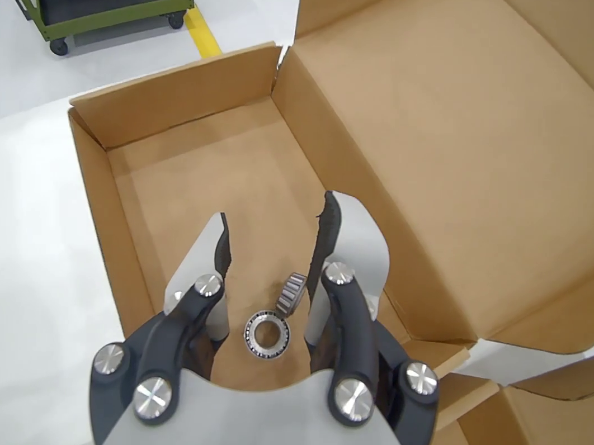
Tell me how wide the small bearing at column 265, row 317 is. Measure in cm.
4 centimeters

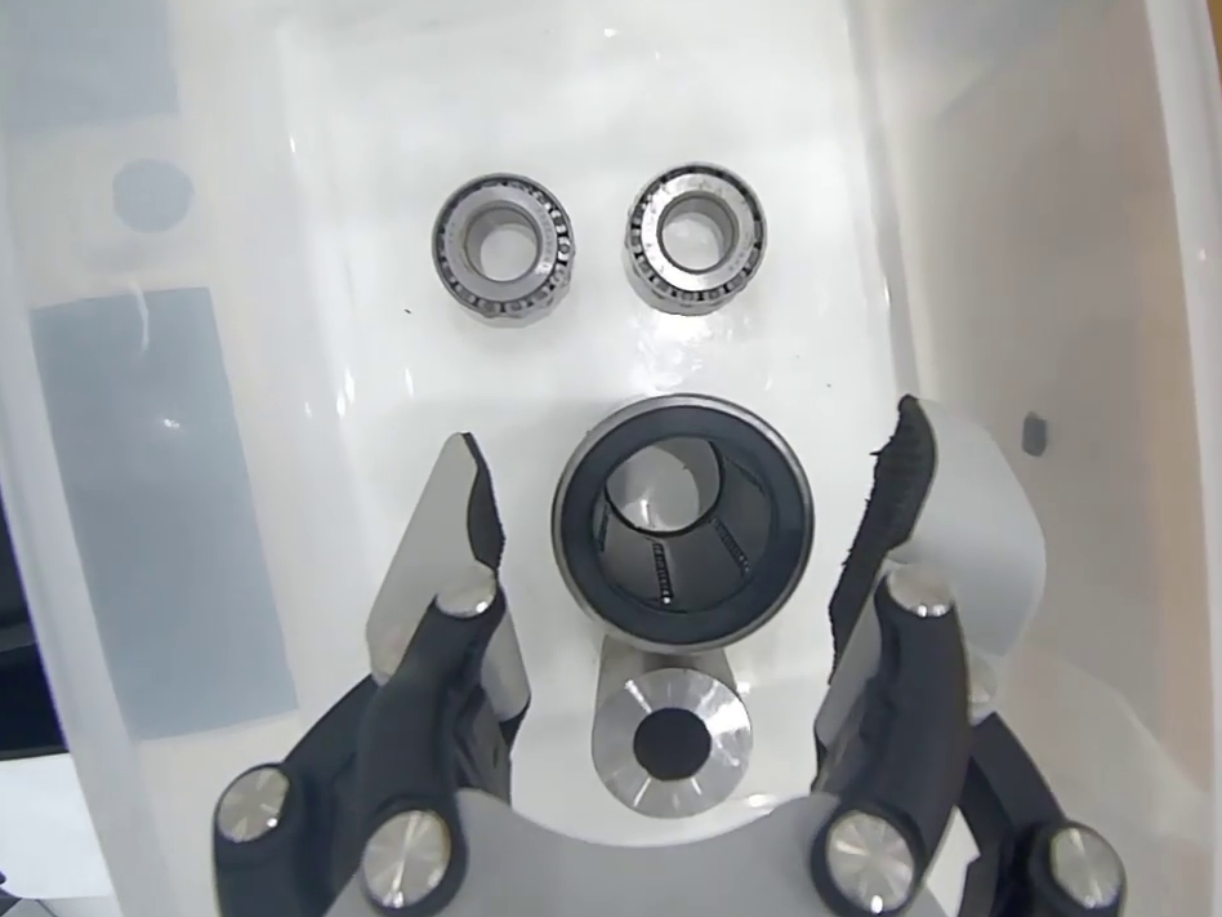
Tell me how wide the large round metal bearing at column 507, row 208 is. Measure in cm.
4 centimeters

